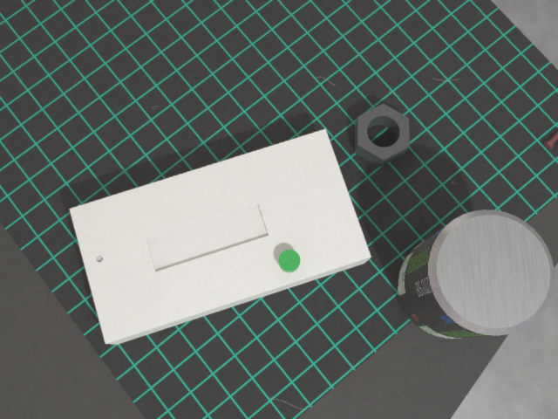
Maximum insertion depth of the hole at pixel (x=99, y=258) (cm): 0.3
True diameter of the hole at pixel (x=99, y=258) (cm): 0.5
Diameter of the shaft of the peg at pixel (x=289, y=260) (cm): 1.5
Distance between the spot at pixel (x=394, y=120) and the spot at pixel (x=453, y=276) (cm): 15.6
